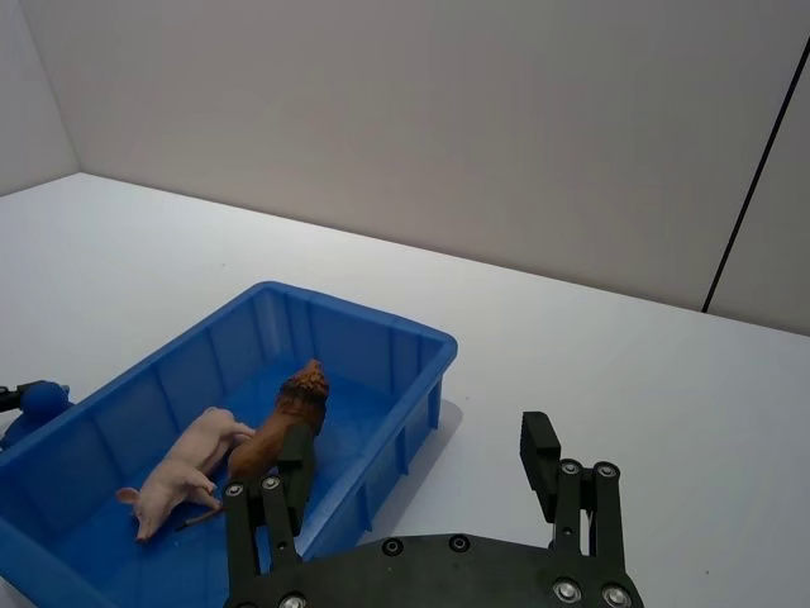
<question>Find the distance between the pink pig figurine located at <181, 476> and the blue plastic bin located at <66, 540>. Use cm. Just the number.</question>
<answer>7.5</answer>
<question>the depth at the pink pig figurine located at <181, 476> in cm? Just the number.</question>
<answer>30.0</answer>
